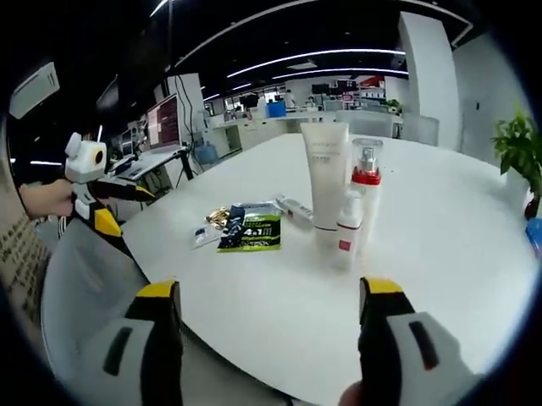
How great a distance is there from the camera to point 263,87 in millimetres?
5146

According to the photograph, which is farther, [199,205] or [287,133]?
[287,133]

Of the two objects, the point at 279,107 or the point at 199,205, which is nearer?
the point at 199,205

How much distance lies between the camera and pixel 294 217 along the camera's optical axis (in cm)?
33.7

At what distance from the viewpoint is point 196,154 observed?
3498mm

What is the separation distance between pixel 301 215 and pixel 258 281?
0.141 meters

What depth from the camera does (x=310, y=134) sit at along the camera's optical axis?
20.8 centimetres

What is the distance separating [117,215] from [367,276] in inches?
80.09

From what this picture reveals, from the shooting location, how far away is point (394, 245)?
23.7 centimetres

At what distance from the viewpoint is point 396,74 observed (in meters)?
3.198

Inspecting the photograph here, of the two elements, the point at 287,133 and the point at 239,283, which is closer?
the point at 239,283

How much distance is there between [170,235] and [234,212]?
0.542 feet

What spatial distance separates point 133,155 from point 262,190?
137.1cm

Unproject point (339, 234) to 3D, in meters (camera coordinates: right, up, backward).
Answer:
(0.083, -0.038, -0.199)

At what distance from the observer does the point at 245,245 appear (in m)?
0.305

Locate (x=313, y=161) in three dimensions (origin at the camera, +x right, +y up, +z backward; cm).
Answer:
(5.7, 5.4, -22.1)

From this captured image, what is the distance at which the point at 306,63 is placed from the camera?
169.71 inches
